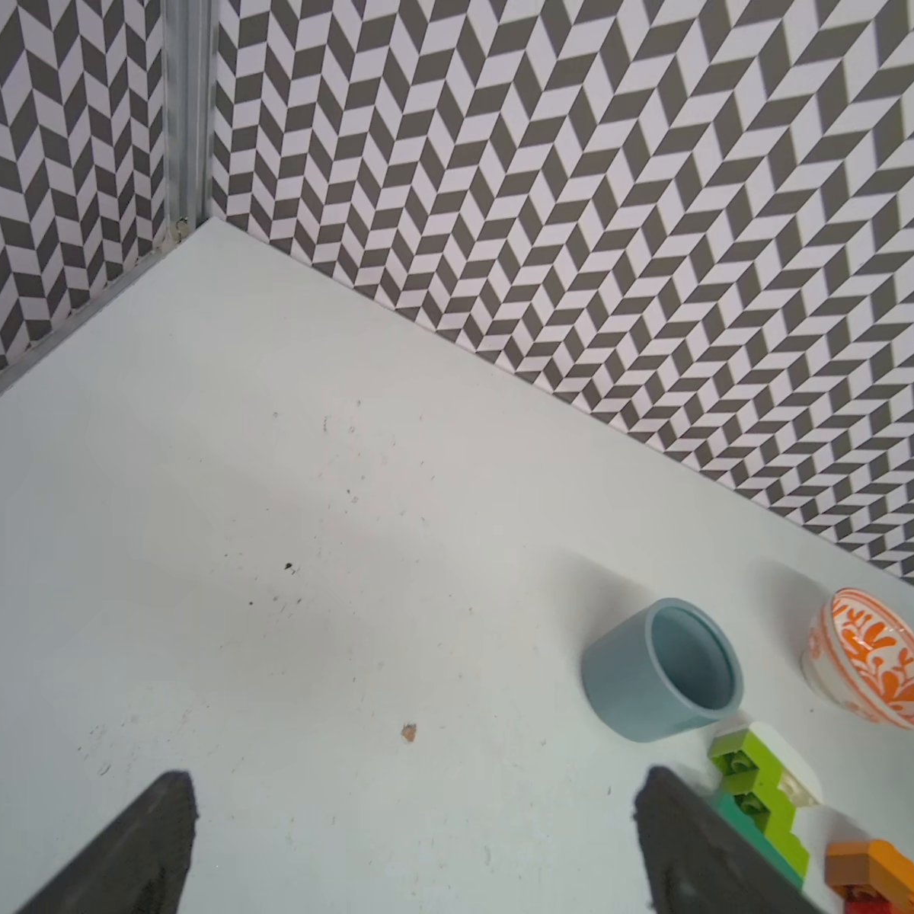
**Which way should the camera pan to bring the grey-blue cup to the centre of the view, right or left?**
right

**If the camera had to face the grey-blue cup squarely, which way would it rotate, right or left?**
right

**A puck slides from the orange-patterned bowl at (886, 661) horizontally toward the left border of the image. Will it go over the image's central vertical line?**
yes

